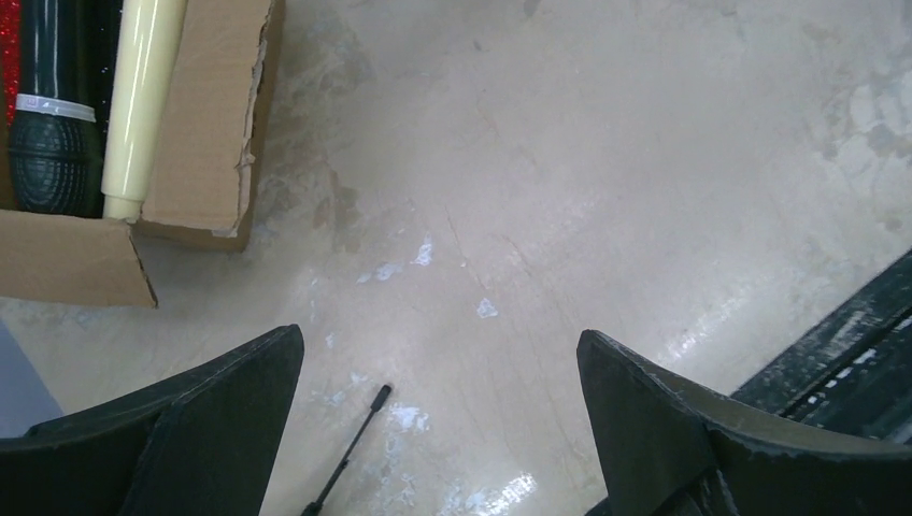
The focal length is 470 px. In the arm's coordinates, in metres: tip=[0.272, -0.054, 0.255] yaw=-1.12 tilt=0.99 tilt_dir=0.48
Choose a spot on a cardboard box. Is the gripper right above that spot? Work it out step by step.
Cardboard box: at (71, 262)
Going straight down, the gripper lands at: (463, 332)
Offset right in the picture ≈ -0.233 m
Offset up in the picture ≈ 0.040 m
Picture right, in the arm's axes = (cos(yaw), sin(yaw)) = (cos(-1.12), sin(-1.12)) = (0.436, -0.900)
Picture up, in the arm's axes = (-sin(yaw), cos(yaw)) = (0.900, 0.436)
Move = offset right × picture right + offset up × picture up = -0.233 × (0.436, -0.900) + 0.040 × (0.900, 0.436) = (-0.066, 0.227) m
Goal = tip + move = (0.272, -0.054) + (-0.066, 0.227) = (0.206, 0.173) m
Length of the move = √((-0.066)² + 0.227²) = 0.236 m
Lined up (within 0.02 m)? 0.236 ≥ 0.02, so no
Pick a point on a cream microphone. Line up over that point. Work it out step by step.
Cream microphone: at (146, 81)
Going straight down, the gripper lands at: (463, 332)
Offset right in the picture ≈ -0.197 m
Offset up in the picture ≈ 0.156 m
Picture right, in the arm's axes = (cos(yaw), sin(yaw)) = (cos(-1.12), sin(-1.12)) = (0.436, -0.900)
Picture up, in the arm's axes = (-sin(yaw), cos(yaw)) = (0.900, 0.436)
Move = offset right × picture right + offset up × picture up = -0.197 × (0.436, -0.900) + 0.156 × (0.900, 0.436) = (0.055, 0.245) m
Goal = tip + move = (0.272, -0.054) + (0.055, 0.245) = (0.327, 0.191) m
Length of the move = √(0.055² + 0.245²) = 0.251 m
Lined up already (within 0.02 m)? 0.251 ≥ 0.02, so no
